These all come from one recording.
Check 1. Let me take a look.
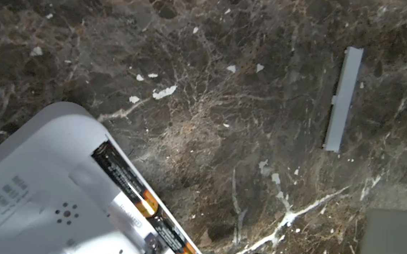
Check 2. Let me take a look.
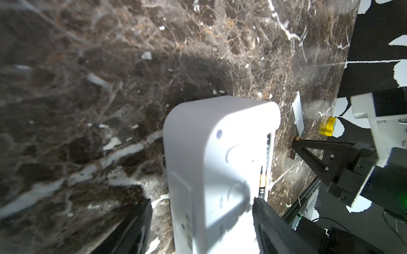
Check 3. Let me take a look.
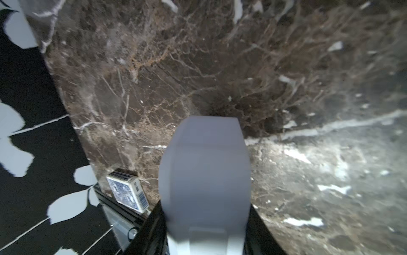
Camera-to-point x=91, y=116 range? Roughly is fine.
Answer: 28 cm
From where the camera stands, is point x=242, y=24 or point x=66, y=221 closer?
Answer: point x=242, y=24
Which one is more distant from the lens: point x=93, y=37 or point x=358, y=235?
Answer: point x=93, y=37
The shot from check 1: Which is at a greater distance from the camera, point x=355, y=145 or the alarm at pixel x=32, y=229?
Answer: point x=355, y=145
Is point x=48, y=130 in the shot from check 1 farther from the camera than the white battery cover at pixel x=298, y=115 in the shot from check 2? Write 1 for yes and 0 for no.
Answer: 0
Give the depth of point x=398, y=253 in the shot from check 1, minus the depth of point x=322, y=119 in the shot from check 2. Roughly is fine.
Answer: -30 cm
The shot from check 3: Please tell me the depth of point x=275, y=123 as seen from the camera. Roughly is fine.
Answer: 11 cm
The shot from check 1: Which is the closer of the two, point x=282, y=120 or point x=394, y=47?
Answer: point x=282, y=120
